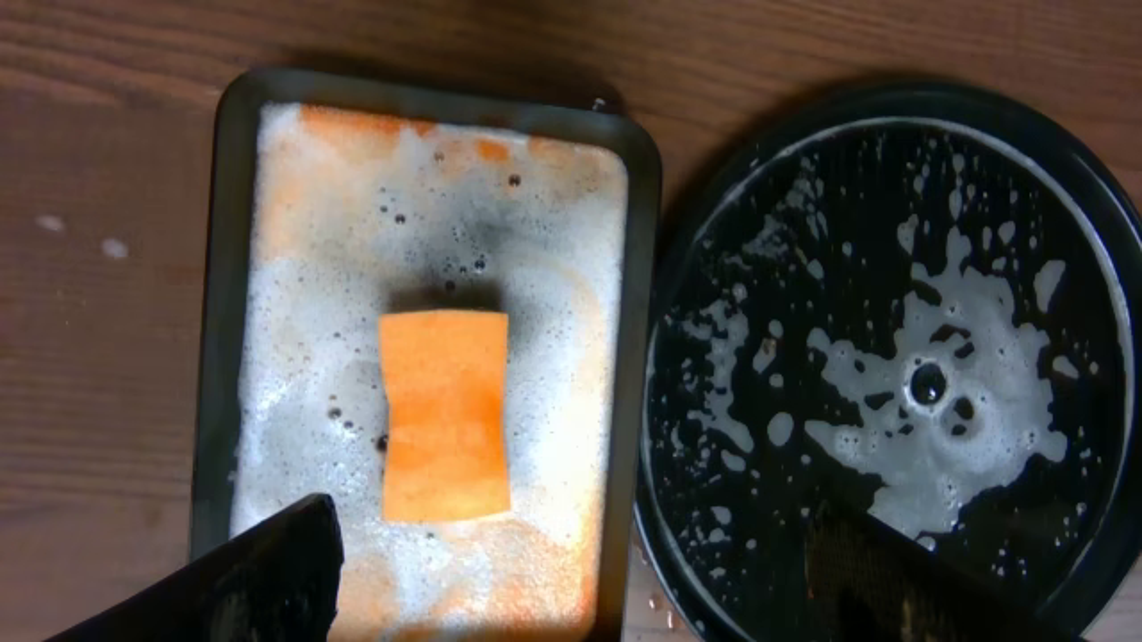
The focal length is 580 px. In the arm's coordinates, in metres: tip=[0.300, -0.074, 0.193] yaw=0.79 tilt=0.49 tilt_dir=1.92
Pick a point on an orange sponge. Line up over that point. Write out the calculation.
Orange sponge: pixel (445, 414)
Going straight down, the gripper lands at: (487, 392)
Error right in the picture: about -0.018 m
Error up in the picture: about -0.009 m
Picture right, in the arm's axes = (cos(yaw), sin(yaw)) = (cos(0.79), sin(0.79)) = (0.704, 0.710)
Picture up, in the arm's axes = (-sin(yaw), cos(yaw)) = (-0.710, 0.704)
Move = error right * picture right + error up * picture up = -0.018 * (0.704, 0.710) + (-0.009) * (-0.710, 0.704) = (-0.006, -0.019) m
New position = tip + move = (0.300, -0.074) + (-0.006, -0.019) = (0.294, -0.093) m
Distance to move = sqrt((-0.006)^2 + (-0.019)^2) = 0.01992 m
Lined up before the move (within 0.02 m)? 0.01992 < 0.02, so yes
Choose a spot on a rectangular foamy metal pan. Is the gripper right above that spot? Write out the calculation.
Rectangular foamy metal pan: pixel (232, 321)
Going straight down, the gripper lands at: (487, 392)
Error right in the picture: about -0.109 m
Error up in the picture: about 0.030 m
Picture right, in the arm's axes = (cos(yaw), sin(yaw)) = (cos(0.79), sin(0.79)) = (0.704, 0.710)
Picture up, in the arm's axes = (-sin(yaw), cos(yaw)) = (-0.710, 0.704)
Move = error right * picture right + error up * picture up = -0.109 * (0.704, 0.710) + 0.030 * (-0.710, 0.704) = (-0.098, -0.056) m
New position = tip + move = (0.300, -0.074) + (-0.098, -0.056) = (0.202, -0.130) m
Distance to move = sqrt((-0.098)^2 + (-0.056)^2) = 0.113 m
Lined up (within 0.02 m)? 0.113 >= 0.02, so no
